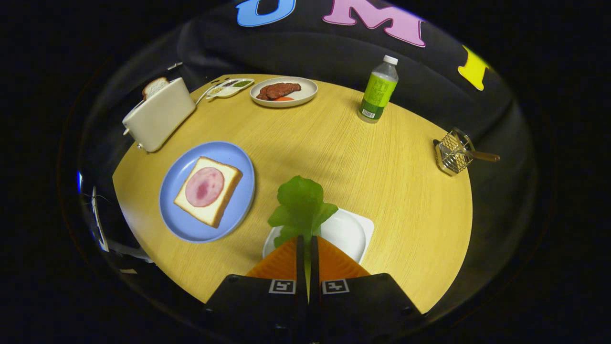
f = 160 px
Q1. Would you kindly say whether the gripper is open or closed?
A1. The gripper is closed, holding something green and leafy between its fingers.

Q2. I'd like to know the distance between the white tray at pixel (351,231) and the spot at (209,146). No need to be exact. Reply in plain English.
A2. Close to 12 in.

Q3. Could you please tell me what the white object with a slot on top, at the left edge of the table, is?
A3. It is a toaster with a slice of bread in it.

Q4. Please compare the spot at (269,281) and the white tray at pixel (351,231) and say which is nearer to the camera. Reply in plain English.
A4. That's the spot at (269,281).

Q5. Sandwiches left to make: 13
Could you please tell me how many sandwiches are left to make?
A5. There are 13 sandwiches left to make.

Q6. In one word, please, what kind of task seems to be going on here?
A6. Cooking

